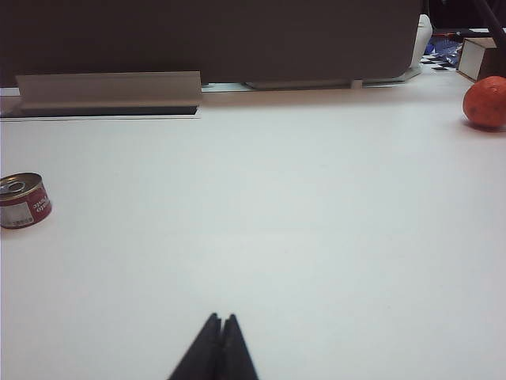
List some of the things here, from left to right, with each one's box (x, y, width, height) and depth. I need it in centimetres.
- small red tin can: [0, 173, 51, 56], 36.4 cm
- black monitor: [0, 0, 421, 87], 69.4 cm
- white plastic object: [410, 14, 22, 53], 79.2 cm
- cardboard box: [458, 37, 48, 44], 75.8 cm
- orange fruit: [463, 76, 43, 51], 52.7 cm

